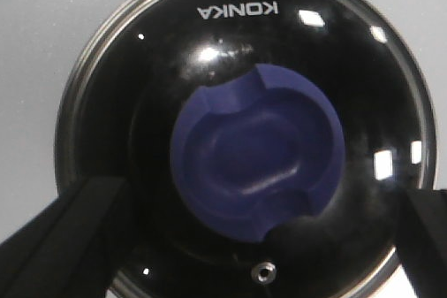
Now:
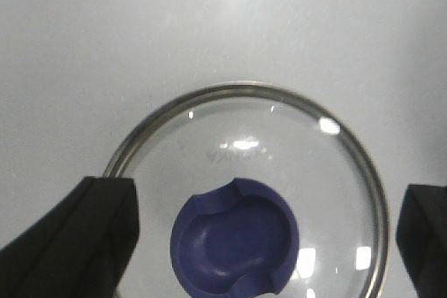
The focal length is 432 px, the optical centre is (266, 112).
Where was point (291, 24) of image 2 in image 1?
out of view
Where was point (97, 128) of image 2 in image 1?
out of view
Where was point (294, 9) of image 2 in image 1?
out of view
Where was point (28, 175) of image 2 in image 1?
out of view
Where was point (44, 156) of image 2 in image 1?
out of view
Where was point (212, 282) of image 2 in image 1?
moved
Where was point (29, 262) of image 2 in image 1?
on the gripper
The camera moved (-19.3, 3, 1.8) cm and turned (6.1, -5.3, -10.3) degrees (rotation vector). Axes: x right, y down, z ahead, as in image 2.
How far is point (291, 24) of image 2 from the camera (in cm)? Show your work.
In image 1: out of view, so can't triangulate
Depth ~ 27.7 cm
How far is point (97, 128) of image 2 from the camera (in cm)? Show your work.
In image 1: out of view, so can't triangulate
Depth ~ 26.8 cm
